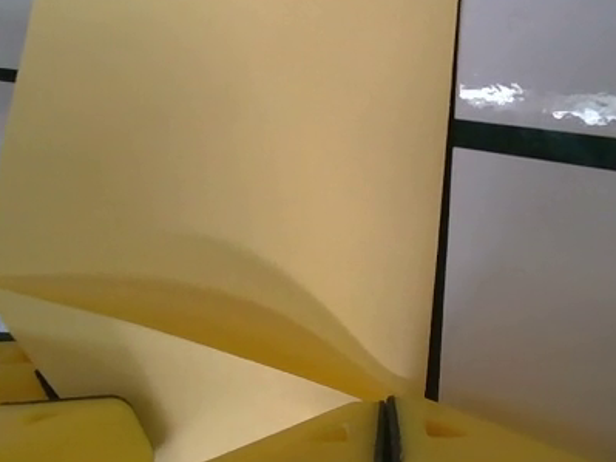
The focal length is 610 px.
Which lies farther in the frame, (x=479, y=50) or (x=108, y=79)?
(x=108, y=79)

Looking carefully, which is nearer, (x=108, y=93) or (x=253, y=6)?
(x=253, y=6)

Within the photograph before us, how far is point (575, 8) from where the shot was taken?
0.225 feet

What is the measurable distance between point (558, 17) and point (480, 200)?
26 millimetres

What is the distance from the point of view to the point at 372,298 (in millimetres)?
100

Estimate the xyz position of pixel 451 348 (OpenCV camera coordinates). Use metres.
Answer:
(0.022, 0.018, 0.093)

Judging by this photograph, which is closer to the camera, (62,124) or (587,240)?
(587,240)

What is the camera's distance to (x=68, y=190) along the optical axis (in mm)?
141

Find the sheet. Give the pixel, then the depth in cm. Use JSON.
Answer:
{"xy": [238, 61], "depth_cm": 10.9}

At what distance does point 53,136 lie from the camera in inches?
5.64

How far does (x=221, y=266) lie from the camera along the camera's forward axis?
119 mm

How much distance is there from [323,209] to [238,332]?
0.030 meters

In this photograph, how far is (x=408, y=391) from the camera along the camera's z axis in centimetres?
10.0

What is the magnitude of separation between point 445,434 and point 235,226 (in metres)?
0.056

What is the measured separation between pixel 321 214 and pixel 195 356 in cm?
3.7

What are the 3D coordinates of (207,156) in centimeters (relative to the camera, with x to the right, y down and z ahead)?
(-1.9, -1.4, 11.7)

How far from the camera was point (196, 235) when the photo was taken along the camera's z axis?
0.122 m

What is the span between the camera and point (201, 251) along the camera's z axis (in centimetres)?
12.2
